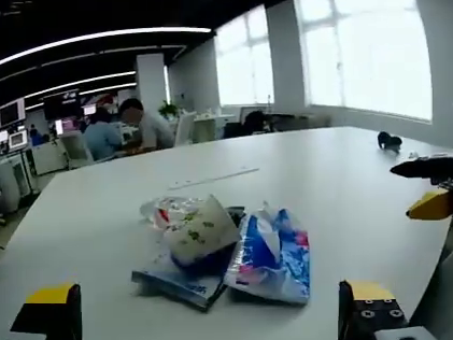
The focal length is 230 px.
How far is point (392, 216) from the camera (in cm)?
34.5
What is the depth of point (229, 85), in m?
4.278
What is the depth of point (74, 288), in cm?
9.2
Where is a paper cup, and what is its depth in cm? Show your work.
Pixel: (210, 230)
Edge pixels: (170, 249), (229, 215)
Size in the image = √((229 - 170)² + (249 - 215)²) = 68 px
Physical size ≈ 8.1 cm
Distance = focal length · physical size / size in the image = 230 · 8.1 / 68 = 27.4 cm
